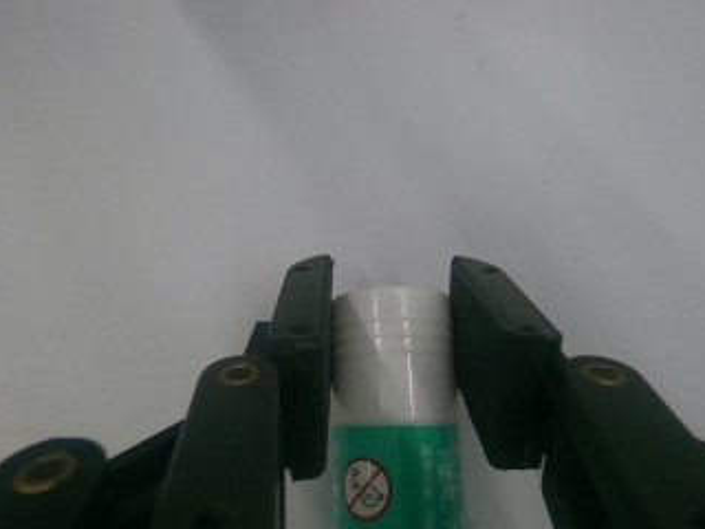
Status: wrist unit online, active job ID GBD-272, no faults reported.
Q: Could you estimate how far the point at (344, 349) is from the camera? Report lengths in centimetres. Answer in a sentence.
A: The point at (344, 349) lies at roughly 8.4 centimetres from the camera.
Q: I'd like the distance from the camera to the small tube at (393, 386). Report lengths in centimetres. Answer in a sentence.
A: The small tube at (393, 386) sits 7.9 centimetres from the camera.
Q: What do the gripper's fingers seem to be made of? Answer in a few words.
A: Dark plastic, it seems
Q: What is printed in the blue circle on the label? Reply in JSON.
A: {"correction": "The circle is red, not blue", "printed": "a crossed-out face and 0-3"}
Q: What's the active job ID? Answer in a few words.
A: GBD-272
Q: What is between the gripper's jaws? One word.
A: Tube
